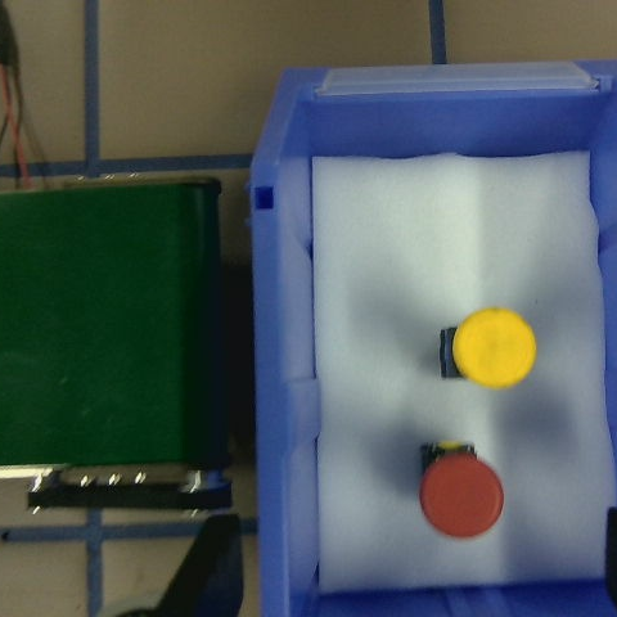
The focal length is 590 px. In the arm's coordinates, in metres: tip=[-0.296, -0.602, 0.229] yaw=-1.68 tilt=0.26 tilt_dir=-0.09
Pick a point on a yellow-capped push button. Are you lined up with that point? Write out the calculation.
Yellow-capped push button: at (494, 341)
Going straight down, the gripper lands at: (401, 462)
Offset right in the picture ≈ 0.042 m
Offset up in the picture ≈ 0.060 m
Picture right, in the arm's axes = (cos(yaw), sin(yaw)) = (cos(-1.68), sin(-1.68)) = (-0.109, -0.994)
Picture up, in the arm's axes = (-sin(yaw), cos(yaw)) = (0.994, -0.109)
Move = offset right × picture right + offset up × picture up = 0.042 × (-0.109, -0.994) + 0.060 × (0.994, -0.109) = (0.055, -0.048) m
Goal = tip + move = (-0.296, -0.602) + (0.055, -0.048) = (-0.241, -0.650) m
Distance to move = √(0.055² + (-0.048)²) = 0.073 m
Lined up (within 0.02 m)? 0.073 ≥ 0.02, so no
